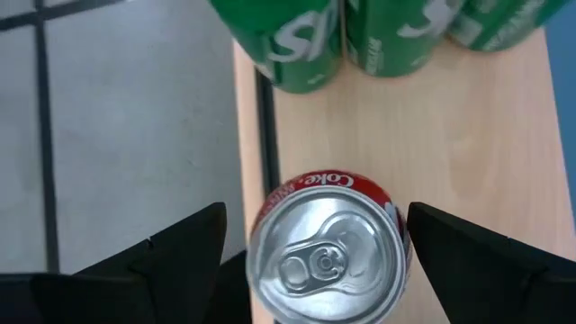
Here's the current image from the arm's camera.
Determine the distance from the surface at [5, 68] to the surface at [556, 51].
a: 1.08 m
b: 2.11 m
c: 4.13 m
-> b
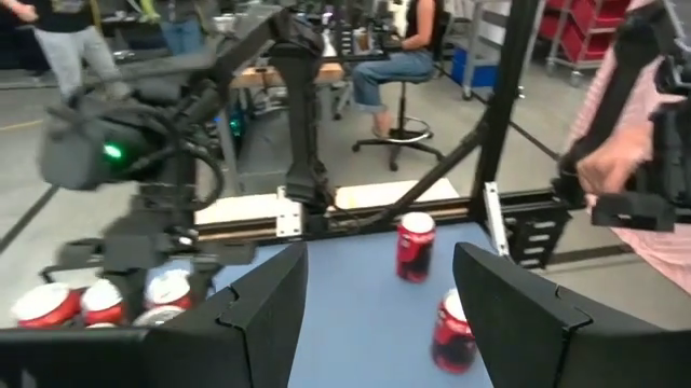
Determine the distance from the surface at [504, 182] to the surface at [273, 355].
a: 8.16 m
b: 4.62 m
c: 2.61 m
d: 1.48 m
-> c
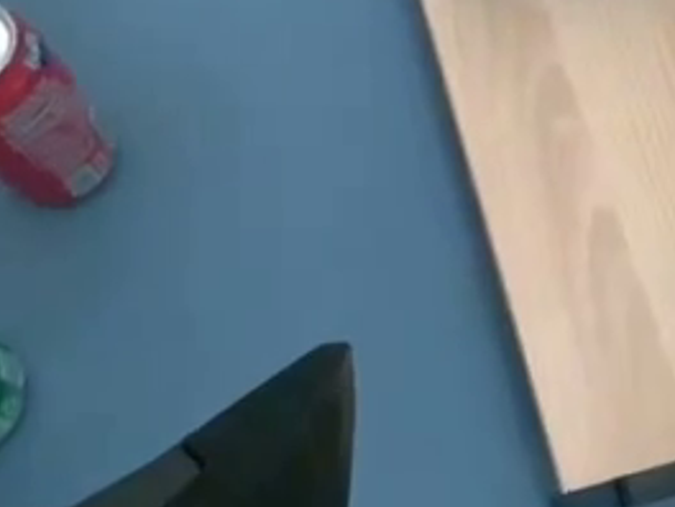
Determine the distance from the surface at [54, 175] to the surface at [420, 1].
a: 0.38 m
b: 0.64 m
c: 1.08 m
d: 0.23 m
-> d
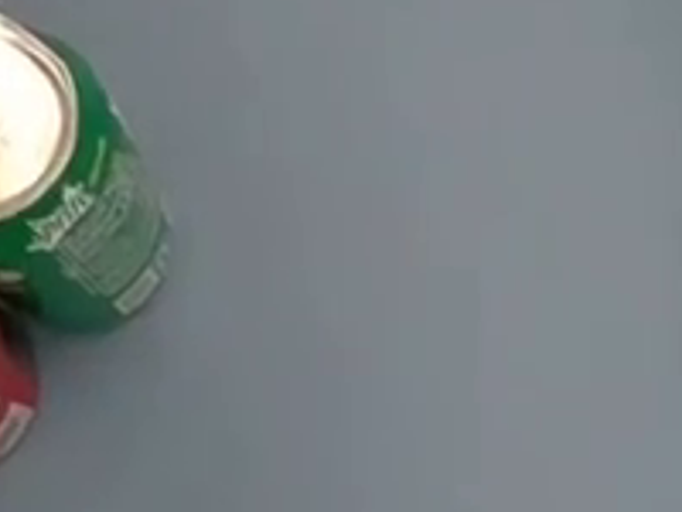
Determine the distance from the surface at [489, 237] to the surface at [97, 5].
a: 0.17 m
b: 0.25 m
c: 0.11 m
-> a
